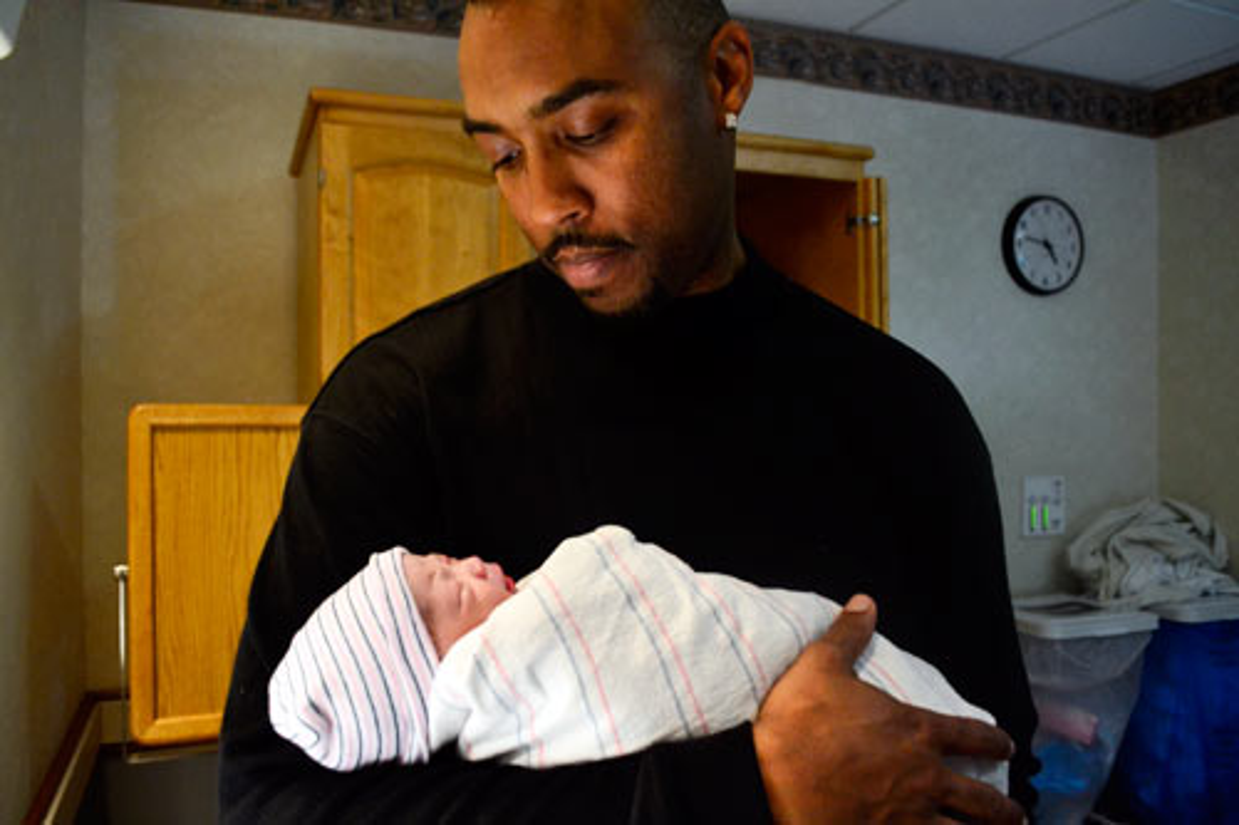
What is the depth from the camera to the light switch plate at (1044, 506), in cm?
311.7
